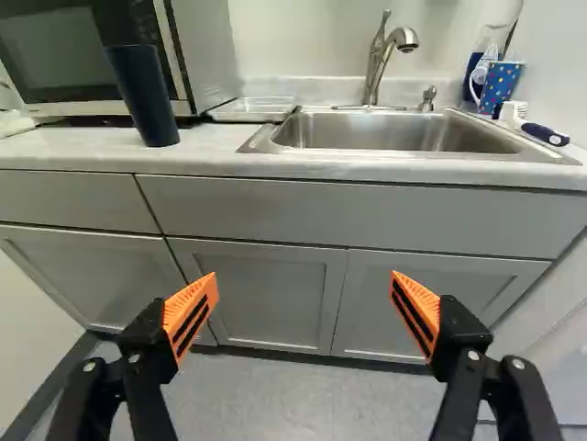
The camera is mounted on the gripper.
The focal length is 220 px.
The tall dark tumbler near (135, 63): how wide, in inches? 3.0 in
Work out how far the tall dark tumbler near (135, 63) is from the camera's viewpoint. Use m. 0.358 m
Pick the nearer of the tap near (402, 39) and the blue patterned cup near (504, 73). The tap
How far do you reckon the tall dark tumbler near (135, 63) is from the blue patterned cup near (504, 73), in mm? 911 mm
